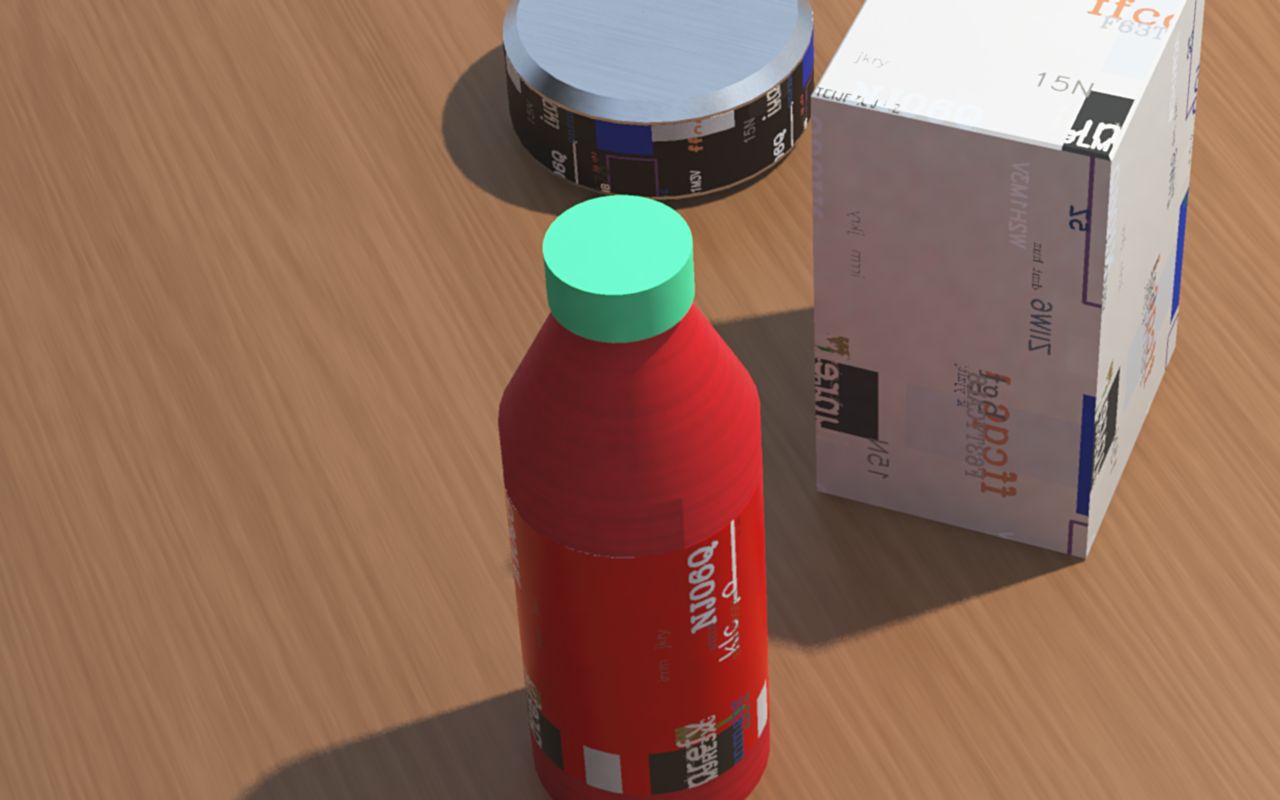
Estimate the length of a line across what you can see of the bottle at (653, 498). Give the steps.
Actual span ≈ 5.4 cm
Opposite edges: (506, 504), (762, 494)
Apparent span = sqrt((762 - 506)^2 + (504 - 494)^2) = 256 px
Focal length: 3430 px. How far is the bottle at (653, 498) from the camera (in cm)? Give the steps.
Depth = focal length * actual span / apparent span = 3430 * 5.4 / 256 = 72.4 cm
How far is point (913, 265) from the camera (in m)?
0.785
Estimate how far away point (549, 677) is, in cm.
75.0
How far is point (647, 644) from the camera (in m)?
0.729
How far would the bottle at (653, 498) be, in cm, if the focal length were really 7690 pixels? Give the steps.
Depth = focal length * actual span / apparent span = 7690 * 5.4 / 256 = 162.2 cm
